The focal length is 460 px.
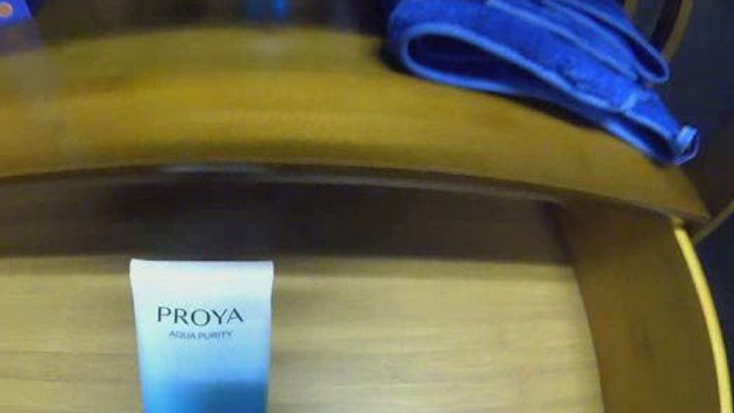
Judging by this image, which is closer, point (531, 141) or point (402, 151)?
point (402, 151)

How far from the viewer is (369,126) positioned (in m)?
0.20

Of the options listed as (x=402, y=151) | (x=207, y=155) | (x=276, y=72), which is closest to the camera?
(x=207, y=155)

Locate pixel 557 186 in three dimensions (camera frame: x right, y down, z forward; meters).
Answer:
(0.089, -0.016, 0.203)

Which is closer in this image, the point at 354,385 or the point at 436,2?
the point at 436,2

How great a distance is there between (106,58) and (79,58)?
17 millimetres

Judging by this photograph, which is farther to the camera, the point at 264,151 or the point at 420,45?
the point at 420,45

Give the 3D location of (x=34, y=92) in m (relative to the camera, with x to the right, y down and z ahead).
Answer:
(-0.152, -0.077, 0.181)

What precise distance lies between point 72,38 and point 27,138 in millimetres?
109

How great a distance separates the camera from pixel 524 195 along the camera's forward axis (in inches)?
7.95

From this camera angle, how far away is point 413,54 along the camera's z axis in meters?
0.22

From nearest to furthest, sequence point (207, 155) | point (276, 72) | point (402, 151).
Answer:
point (207, 155) → point (402, 151) → point (276, 72)

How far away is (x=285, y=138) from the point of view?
0.18m

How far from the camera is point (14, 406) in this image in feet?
0.55

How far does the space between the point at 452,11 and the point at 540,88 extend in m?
0.06

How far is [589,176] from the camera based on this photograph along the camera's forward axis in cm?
21.6

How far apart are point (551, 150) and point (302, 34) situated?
147 millimetres

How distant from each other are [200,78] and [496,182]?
141 millimetres

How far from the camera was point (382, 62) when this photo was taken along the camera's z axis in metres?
0.24

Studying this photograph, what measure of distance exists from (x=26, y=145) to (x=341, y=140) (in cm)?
13.1

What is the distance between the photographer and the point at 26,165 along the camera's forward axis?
147 millimetres

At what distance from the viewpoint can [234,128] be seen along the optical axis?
18.0 centimetres

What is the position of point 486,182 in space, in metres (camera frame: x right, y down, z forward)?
(0.052, -0.014, 0.195)
